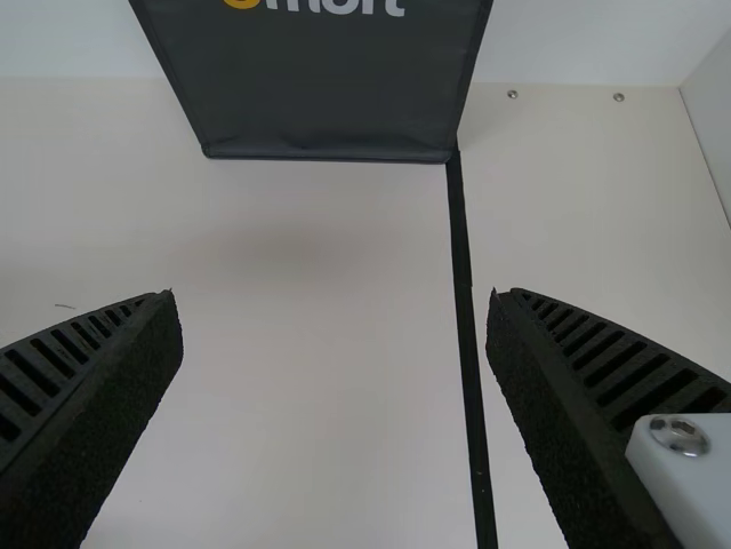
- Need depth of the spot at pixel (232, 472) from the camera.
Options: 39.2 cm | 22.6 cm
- 39.2 cm
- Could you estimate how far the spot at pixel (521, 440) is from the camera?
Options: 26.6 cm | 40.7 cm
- 40.7 cm
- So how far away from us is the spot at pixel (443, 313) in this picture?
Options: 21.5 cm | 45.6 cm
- 45.6 cm
